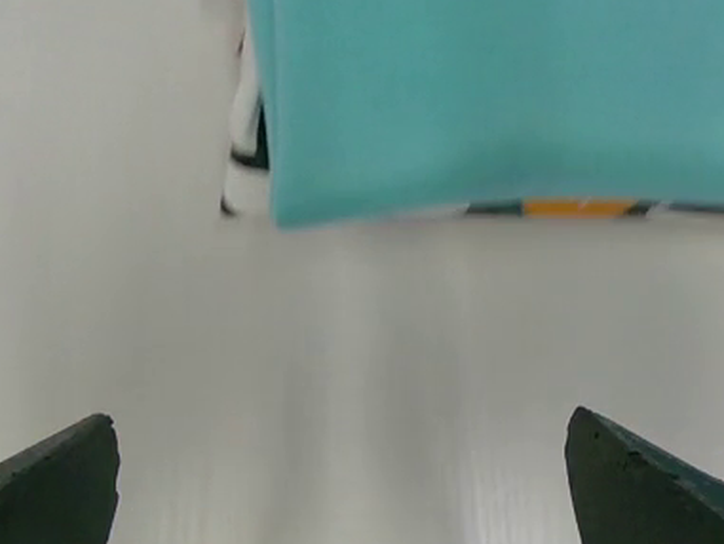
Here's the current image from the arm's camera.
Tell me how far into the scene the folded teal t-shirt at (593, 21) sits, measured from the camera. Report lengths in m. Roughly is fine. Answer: 0.21
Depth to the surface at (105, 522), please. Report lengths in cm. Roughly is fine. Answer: 14
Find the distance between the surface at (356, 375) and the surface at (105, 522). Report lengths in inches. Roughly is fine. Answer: 5
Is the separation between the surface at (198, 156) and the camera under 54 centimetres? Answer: Yep.
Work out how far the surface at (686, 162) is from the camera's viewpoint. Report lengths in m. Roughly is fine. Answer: 0.20
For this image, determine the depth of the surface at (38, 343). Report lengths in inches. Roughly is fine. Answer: 10
